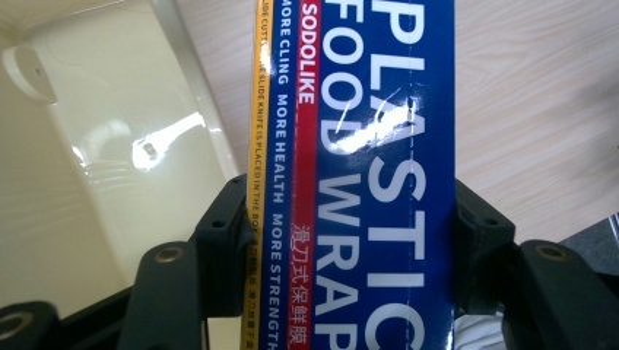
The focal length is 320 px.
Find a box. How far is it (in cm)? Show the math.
Pixel: (358, 168)
Edges: (266, 174), (454, 174)
Size in pixels = 454 - 266 = 188 px
Actual size ≈ 5.0 cm
Distance from the camera = focal length · actual size / size in pixels = 320 · 5.0 / 188 = 8.5 cm
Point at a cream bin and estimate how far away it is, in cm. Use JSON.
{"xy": [110, 159], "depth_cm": 30.4}
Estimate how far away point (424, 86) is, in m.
0.085
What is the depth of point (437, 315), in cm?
8.0
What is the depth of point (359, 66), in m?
0.084
